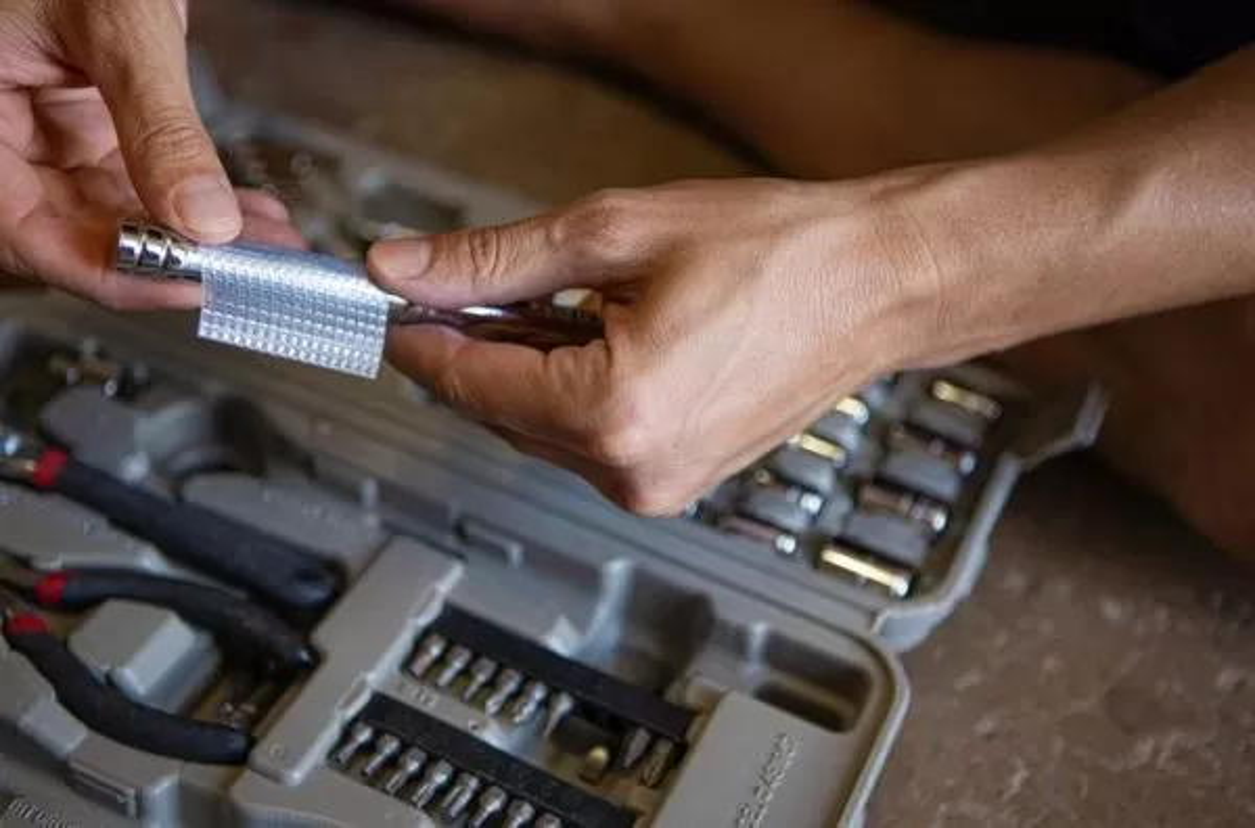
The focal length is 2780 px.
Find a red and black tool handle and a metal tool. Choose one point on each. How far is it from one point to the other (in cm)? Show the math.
Red and black tool handle: pixel (195, 536), depth ≈ 88.7 cm
Metal tool: pixel (262, 260), depth ≈ 79.6 cm
Gap in the image plane ≈ 8.9 cm
Depth gap = 88.7 - 79.6 = 9.1 cm
Straight-line distance = √(gap in the image plane² + depth gap²) = √(8.9² + 9.1²) = 12.7 cm
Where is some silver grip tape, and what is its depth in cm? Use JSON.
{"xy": [293, 306], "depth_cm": 80.2}
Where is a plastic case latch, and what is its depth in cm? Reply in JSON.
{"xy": [1061, 425], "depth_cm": 94.1}
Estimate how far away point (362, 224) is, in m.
0.986
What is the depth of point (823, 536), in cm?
93.1
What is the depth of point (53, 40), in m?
0.858
